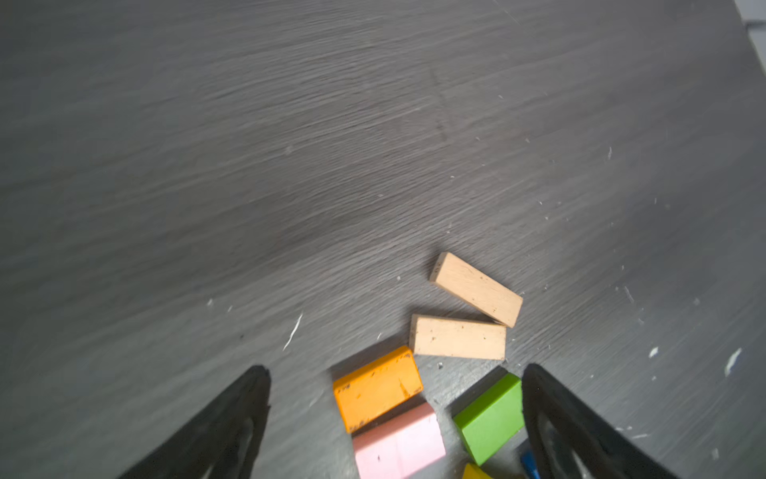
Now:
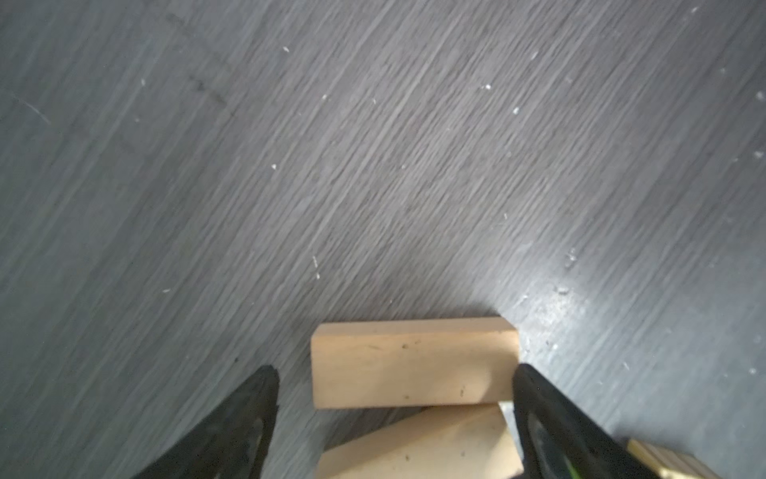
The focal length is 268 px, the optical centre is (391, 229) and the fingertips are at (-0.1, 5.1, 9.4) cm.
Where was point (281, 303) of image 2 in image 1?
[427, 233]
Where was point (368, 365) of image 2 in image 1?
[464, 276]
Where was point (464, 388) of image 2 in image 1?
[495, 309]
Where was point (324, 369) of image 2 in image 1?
[447, 267]
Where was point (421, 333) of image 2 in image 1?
[490, 276]
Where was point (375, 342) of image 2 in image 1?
[471, 269]
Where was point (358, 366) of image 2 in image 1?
[461, 274]
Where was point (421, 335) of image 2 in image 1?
[487, 277]
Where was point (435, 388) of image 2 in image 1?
[484, 302]
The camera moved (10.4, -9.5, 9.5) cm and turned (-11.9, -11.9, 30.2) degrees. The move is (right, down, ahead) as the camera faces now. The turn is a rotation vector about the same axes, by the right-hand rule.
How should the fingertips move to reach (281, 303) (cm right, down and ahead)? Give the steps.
Same point in image 1: (427, 233)
Lens distortion: small
With the camera's turn undone = (427, 233) rotated by (11.9, 11.9, -30.2) degrees = (467, 142)
Shift in x = 467 - 281 = 186 px
Pixels from centre = 467 - 391 = 76 px
Depth = (focal length * move right - pixels from centre * move ahead) / shift = (268 * 10.4 - 76 * 9.5) / 186 = (2787.2 - 722) / 186 = 2065.2 / 186 = 11.1 cm
Right of the camera ~ -4.6 cm
Down from the camera ~ 2.9 cm
Offset = (right, down, depth) - fingertips = (-4.6, 2.9, 11.1) - (-0.1, 5.1, 9.4) = (-4.5, -2.2, 1.7) cm
Between the fingers? no
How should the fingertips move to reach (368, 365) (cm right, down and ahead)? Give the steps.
Same point in image 1: (464, 276)
Lens distortion: small
With the camera's turn undone = (464, 276) rotated by (11.9, 11.9, -30.2) degrees = (526, 162)
Shift in y = 162 - 365 = -203 px
Pixels from centre = 162 - 229 = -67 px
Depth = (focal length * move down - pixels from centre * move ahead) / shift = (268 * (-9.5) - (-67) * 9.5) / (-203) = (-2546 - (-636.5)) / (-203) = -1909.5 / (-203) = 9.4 cm
Right of the camera ~ -0.8 cm
Down from the camera ~ 4.5 cm
Offset = (right, down, depth) - fingertips = (-0.8, 4.5, 9.4) - (-0.1, 5.1, 9.4) = (-0.7, -0.6, 0.0) cm
Between the fingers? yes
